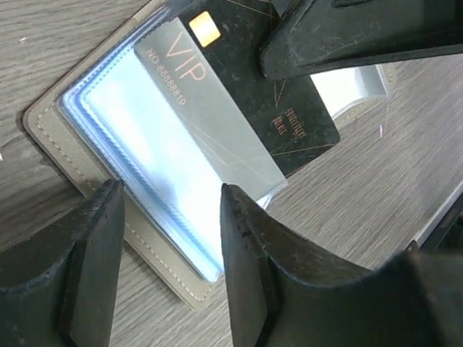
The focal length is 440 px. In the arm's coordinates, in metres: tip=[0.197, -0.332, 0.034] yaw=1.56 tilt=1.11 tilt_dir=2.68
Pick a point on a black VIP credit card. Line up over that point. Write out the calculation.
Black VIP credit card: pixel (229, 20)
Spot straight below the gripper: (146, 192)
Error right in the image ~ 0.023 m
Error up in the image ~ 0.064 m
Image right, in the arm's axes = (cos(yaw), sin(yaw)) = (cos(1.56), sin(1.56)) = (0.011, 1.000)
Image up, in the arm's axes = (-sin(yaw), cos(yaw)) = (-1.000, 0.011)
Move = error right * image right + error up * image up = 0.023 * (0.011, 1.000) + 0.064 * (-1.000, 0.011) = (-0.064, 0.024) m
Target = tip + move = (0.197, -0.332) + (-0.064, 0.024) = (0.133, -0.308) m
Length of the move = sqrt((-0.064)**2 + 0.024**2) = 0.068 m
Lined up before moving (within 0.02 m)? 0.068 >= 0.02, so no
